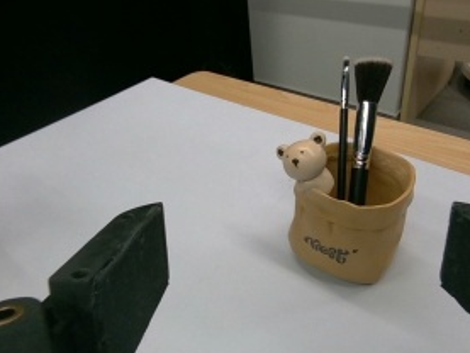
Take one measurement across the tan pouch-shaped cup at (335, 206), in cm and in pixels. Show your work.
True span: about 7.1 cm
Opposite edges: (296, 195), (402, 225)
Span in the image = sqrt((402 - 296)^2 + (225 - 195)^2) = 110 px
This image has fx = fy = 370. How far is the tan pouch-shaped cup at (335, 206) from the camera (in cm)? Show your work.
Depth = focal length * true span / span in the image = 370 * 7.1 / 110 = 23.9 cm
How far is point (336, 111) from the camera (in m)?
0.51
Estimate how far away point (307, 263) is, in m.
0.29
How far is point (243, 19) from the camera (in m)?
1.49
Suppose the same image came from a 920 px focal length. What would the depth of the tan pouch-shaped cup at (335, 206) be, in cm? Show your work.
Depth = focal length * true span / span in the image = 920 * 7.1 / 110 = 59.4 cm
